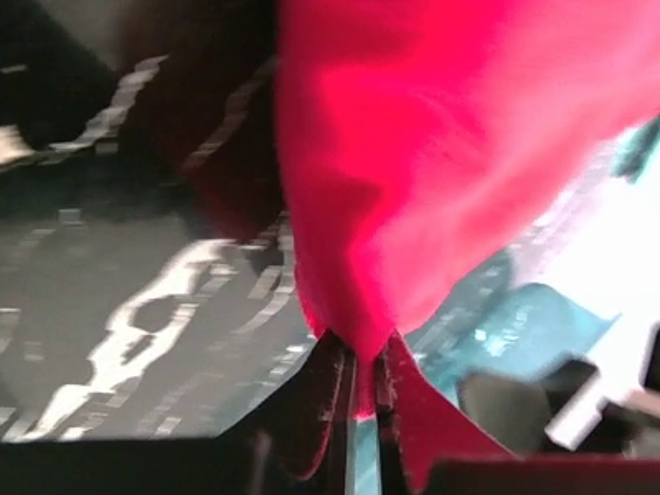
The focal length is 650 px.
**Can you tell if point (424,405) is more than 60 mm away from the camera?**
Yep.

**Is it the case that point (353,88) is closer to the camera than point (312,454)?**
Nope.

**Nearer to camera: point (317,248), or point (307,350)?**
point (317,248)

